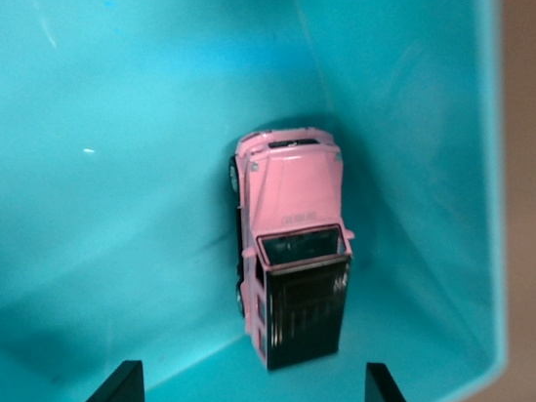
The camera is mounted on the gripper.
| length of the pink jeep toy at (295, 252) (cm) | 13.3 |
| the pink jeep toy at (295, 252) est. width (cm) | 6.0 |
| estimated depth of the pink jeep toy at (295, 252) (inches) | 7.6 |
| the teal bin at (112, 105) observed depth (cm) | 17.5 |
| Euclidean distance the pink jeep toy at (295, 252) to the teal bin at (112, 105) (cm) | 11.1 |
